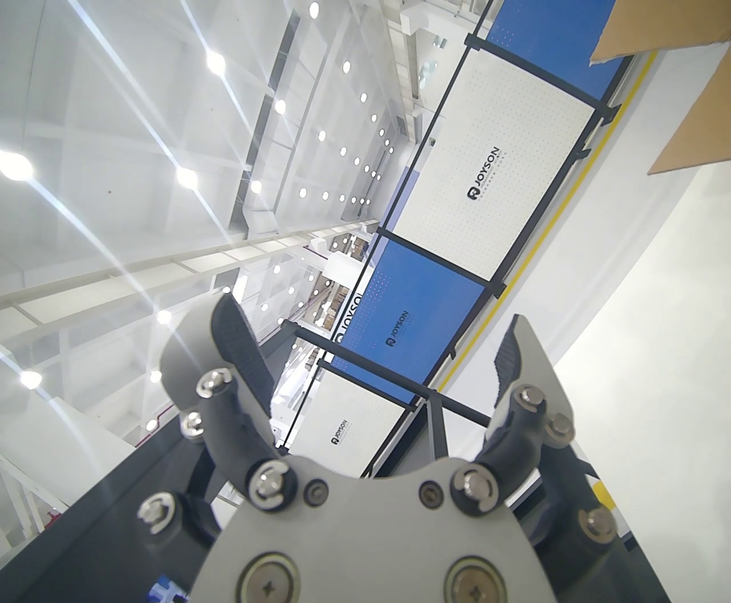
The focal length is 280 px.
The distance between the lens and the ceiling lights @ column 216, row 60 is 5.8 m.
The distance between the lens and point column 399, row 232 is 2.3 m.
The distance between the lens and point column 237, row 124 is 7.3 m.
